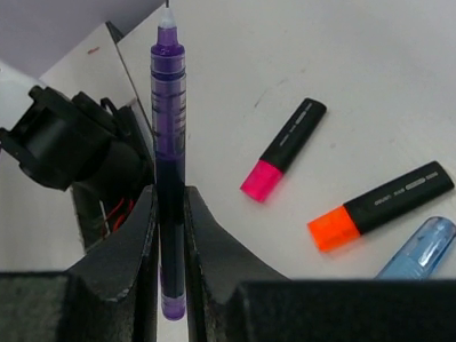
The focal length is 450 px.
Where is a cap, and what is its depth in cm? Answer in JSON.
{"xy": [334, 230], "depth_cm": 33.5}
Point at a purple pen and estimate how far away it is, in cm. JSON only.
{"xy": [166, 53], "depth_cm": 11.6}
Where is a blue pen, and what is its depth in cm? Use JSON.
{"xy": [417, 259], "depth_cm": 29.6}
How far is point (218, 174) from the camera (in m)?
0.440
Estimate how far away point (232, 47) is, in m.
0.517
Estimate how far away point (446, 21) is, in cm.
38.1
